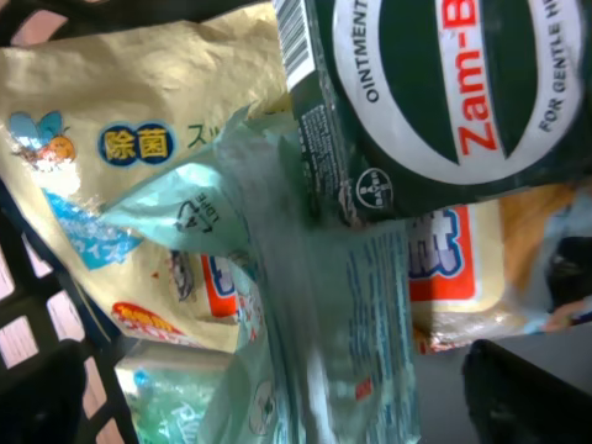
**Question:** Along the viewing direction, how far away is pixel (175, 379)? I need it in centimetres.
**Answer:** I'd say 15.8cm.

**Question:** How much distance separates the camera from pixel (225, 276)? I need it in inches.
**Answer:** Pixel (225, 276) sits about 5.3in away.

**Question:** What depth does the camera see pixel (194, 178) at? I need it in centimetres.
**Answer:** Close to 9.1cm.

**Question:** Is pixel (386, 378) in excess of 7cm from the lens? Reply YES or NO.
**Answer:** YES

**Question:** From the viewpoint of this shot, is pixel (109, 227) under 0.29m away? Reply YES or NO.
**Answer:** YES

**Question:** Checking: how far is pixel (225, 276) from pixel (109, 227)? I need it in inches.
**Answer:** About 1.6in.

